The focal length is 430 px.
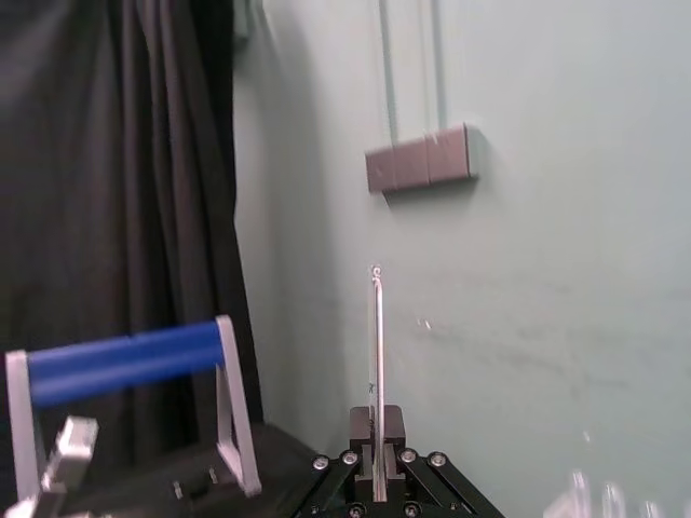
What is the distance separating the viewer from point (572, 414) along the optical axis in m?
0.681

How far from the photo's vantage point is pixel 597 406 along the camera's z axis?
649 mm

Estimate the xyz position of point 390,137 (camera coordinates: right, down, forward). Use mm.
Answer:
(87, -277, 916)

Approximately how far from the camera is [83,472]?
36.7 centimetres

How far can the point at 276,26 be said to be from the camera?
4.032 ft

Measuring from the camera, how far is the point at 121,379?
0.617 metres

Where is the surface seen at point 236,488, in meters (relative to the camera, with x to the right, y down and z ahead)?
(-0.187, 0.370, 0.701)

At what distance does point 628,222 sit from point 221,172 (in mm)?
861

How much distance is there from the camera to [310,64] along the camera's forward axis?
1122mm

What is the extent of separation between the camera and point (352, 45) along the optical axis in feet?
3.228

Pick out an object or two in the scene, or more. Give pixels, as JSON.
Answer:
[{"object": "rod", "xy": [377, 356]}]

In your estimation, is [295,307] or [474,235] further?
[295,307]

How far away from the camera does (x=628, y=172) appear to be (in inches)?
22.84

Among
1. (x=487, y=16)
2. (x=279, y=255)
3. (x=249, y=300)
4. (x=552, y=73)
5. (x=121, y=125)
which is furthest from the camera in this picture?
(x=249, y=300)

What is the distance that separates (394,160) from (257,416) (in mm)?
728

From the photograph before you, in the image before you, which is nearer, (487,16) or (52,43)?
(487,16)

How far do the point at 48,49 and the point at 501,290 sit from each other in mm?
1300

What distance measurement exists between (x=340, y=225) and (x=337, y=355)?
1.199ft
